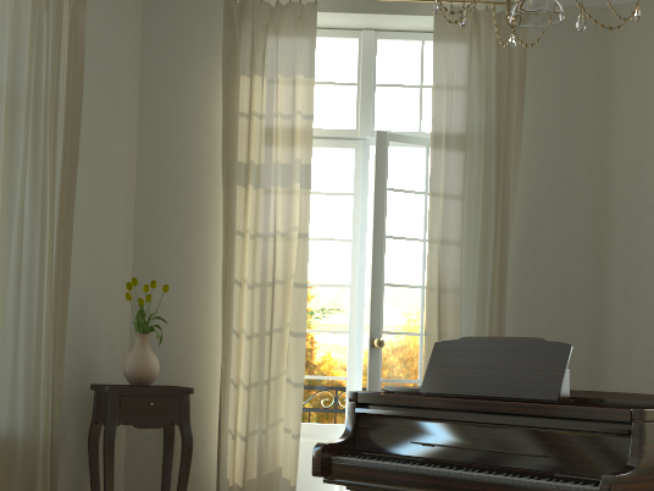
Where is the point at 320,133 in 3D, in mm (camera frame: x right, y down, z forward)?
(-46, -700, 6909)

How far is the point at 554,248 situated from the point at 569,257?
4.0 inches

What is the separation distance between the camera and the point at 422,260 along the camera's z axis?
22.1ft

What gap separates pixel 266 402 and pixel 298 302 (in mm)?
613

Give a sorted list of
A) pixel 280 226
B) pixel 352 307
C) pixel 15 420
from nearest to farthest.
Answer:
pixel 15 420
pixel 280 226
pixel 352 307

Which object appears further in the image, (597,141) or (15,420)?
(597,141)

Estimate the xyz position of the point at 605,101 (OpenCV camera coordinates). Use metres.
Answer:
(1.67, -0.85, 6.73)

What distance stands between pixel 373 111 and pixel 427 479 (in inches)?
116

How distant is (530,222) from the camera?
21.8ft

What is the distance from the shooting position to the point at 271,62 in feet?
21.1

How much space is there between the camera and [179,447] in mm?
6355

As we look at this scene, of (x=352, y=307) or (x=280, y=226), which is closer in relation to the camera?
(x=280, y=226)

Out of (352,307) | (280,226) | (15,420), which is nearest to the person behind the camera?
(15,420)

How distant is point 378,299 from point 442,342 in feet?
4.61

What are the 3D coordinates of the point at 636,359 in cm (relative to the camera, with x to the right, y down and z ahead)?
(180, 67, 641)

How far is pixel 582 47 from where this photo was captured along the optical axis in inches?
266

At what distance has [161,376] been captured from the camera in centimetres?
639

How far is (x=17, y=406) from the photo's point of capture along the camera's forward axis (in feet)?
18.4

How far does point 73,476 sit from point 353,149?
8.73ft

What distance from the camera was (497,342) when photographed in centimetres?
496

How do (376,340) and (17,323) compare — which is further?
(376,340)

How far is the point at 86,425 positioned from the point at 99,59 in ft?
7.01

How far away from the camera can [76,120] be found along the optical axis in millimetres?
5966
